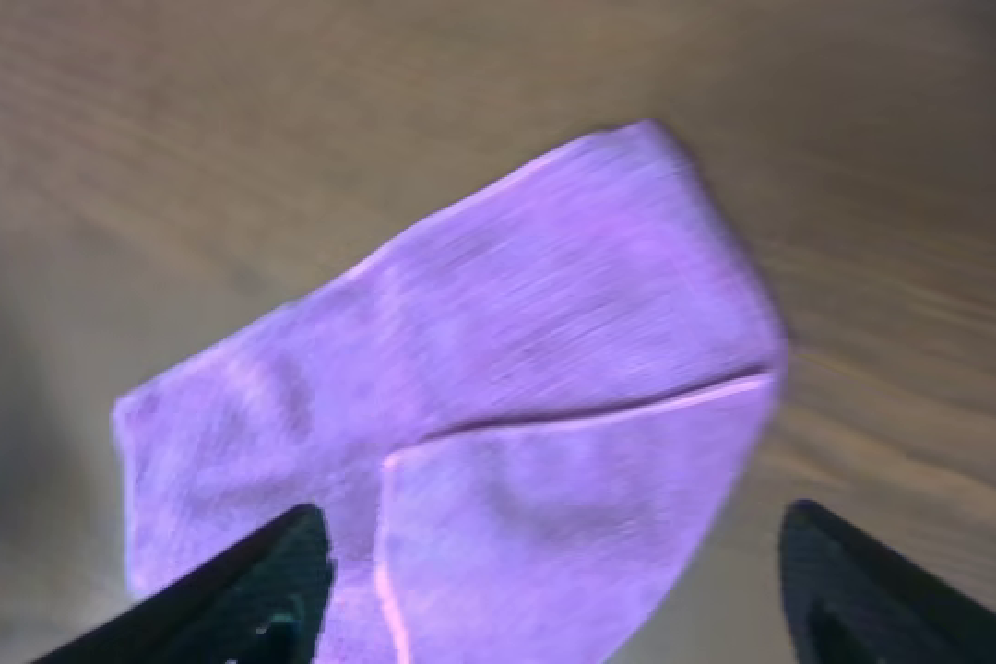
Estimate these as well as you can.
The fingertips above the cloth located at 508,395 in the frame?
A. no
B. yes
A. no
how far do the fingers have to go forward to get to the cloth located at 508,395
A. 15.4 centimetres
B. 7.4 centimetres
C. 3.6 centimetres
A. 15.4 centimetres
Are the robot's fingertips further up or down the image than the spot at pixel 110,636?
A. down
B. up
B. up
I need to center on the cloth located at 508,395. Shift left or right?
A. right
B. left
B. left
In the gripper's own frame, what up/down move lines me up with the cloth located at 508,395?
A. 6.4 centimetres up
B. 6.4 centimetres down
B. 6.4 centimetres down
